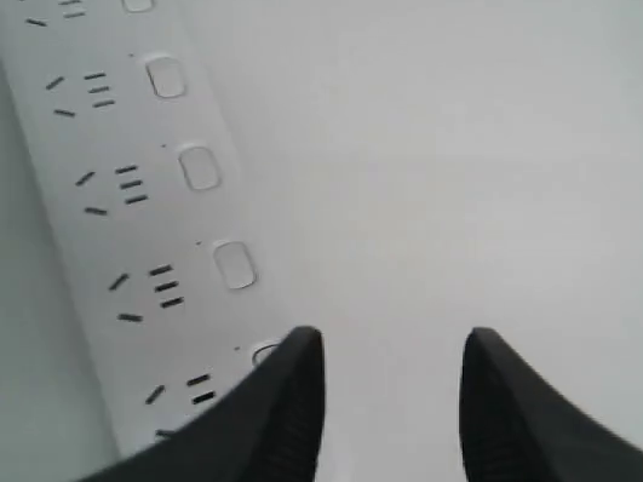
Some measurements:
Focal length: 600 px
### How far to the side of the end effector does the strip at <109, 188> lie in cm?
10.5 to the left

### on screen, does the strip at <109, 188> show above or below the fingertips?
above

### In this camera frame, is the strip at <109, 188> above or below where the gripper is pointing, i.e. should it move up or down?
up

